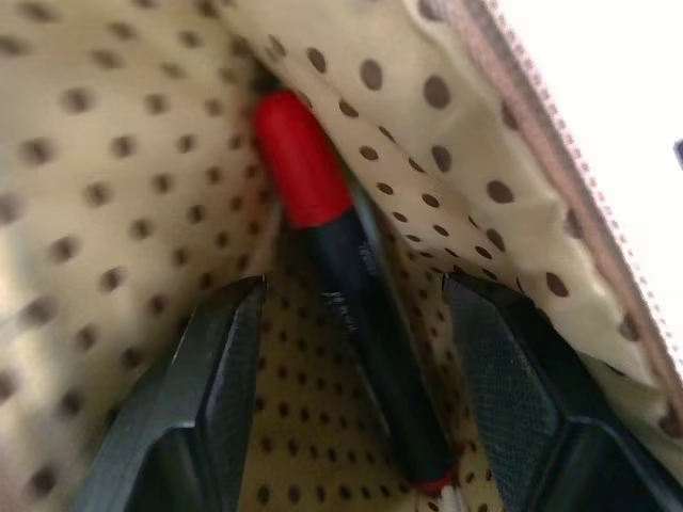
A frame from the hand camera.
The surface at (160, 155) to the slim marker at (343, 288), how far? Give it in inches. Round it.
2
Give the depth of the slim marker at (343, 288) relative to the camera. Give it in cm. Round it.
12
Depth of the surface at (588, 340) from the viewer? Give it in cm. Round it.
6
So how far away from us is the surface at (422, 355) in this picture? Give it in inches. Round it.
5
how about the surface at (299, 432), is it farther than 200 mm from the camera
nope
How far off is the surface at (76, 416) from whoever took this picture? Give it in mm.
65
